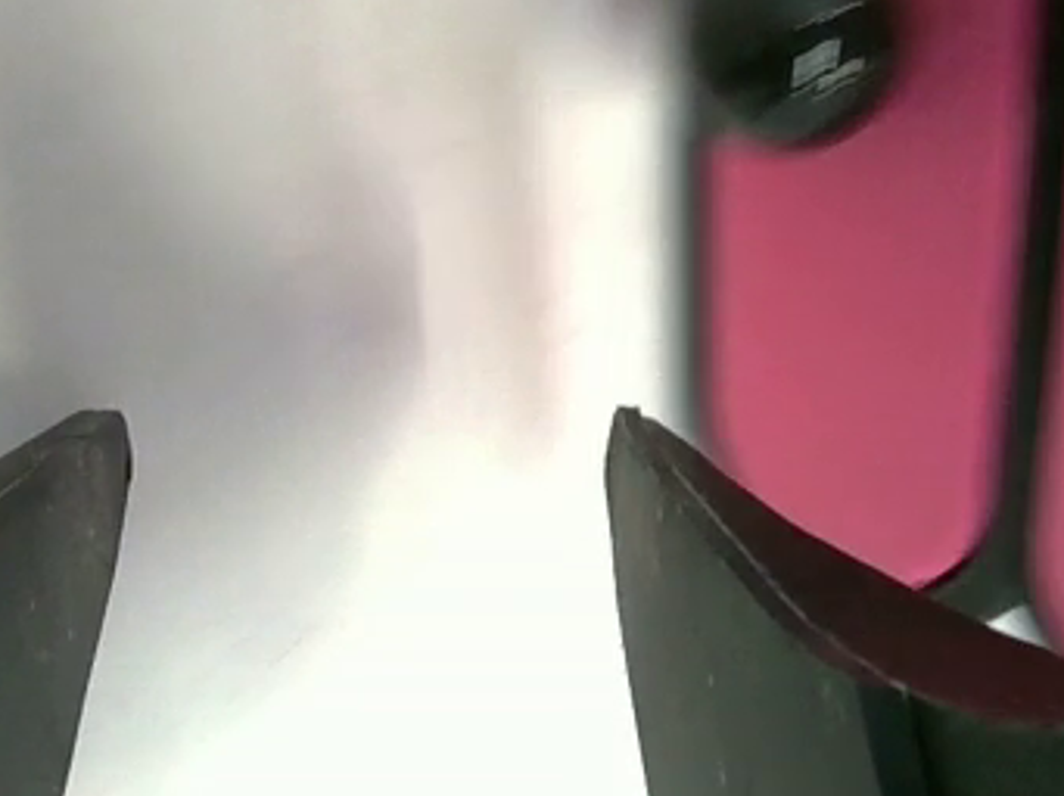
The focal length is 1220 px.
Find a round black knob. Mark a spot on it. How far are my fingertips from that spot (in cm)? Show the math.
Where the fingertips would meet: at (363, 443), depth ≈ 14.9 cm
Round black knob: at (791, 10), depth ≈ 15.9 cm
Ahead = object depth − fingertip depth = 15.9 − 14.9 = 1.0 cm
Right of the fingertips ≈ 5.6 cm
Down from the fingertips ≈ -5.5 cm
Total distance = √(ahead² + right² + down²) = √(1.0² + 5.6² + (-5.5)²) = 7.9 cm
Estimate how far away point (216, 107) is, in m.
0.15
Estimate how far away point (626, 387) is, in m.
0.21
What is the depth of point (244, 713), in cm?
18.0
